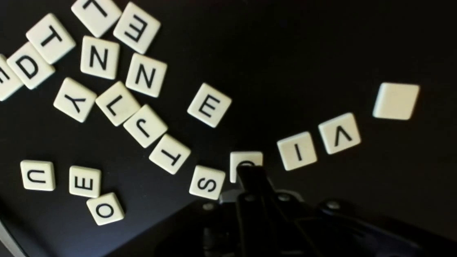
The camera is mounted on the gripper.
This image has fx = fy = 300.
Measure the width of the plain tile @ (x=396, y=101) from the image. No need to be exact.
0.02 m
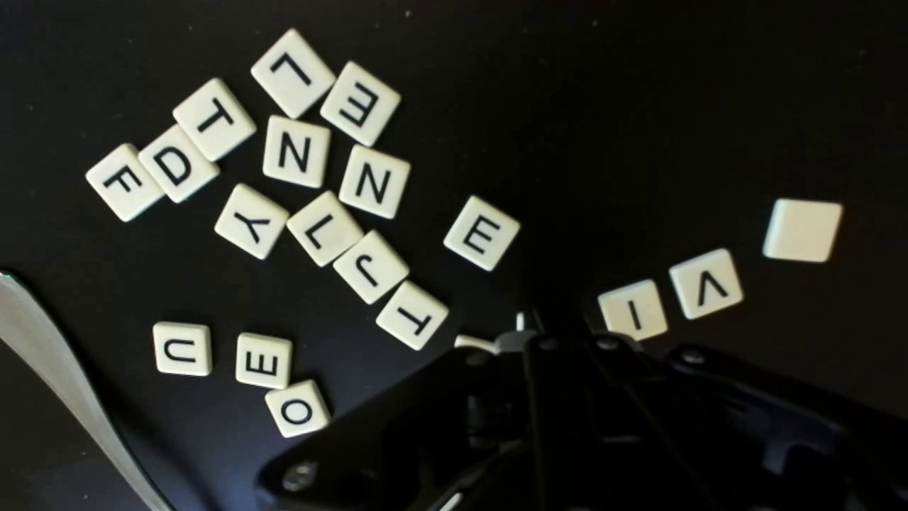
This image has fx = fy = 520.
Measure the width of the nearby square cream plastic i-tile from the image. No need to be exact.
0.02 m
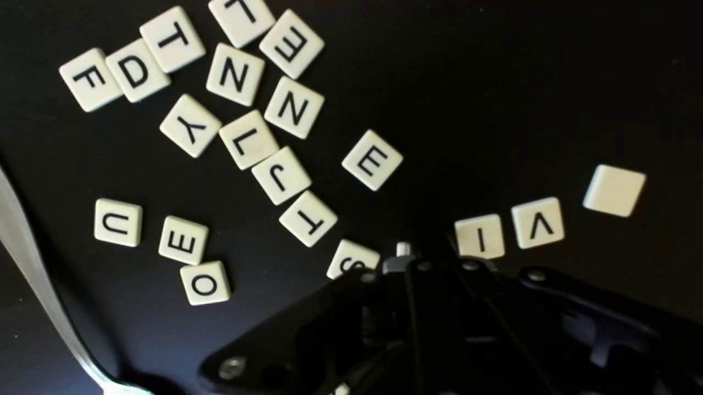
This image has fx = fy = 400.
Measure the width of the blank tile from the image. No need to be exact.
0.02 m
